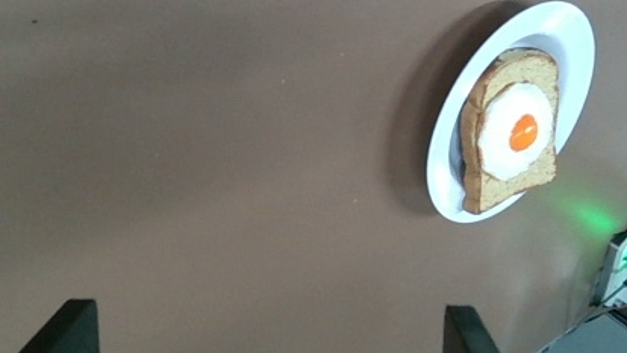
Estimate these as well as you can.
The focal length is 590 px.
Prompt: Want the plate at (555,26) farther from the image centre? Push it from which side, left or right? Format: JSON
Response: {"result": "left"}

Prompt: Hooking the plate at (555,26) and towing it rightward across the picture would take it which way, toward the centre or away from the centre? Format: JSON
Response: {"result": "away from the centre"}

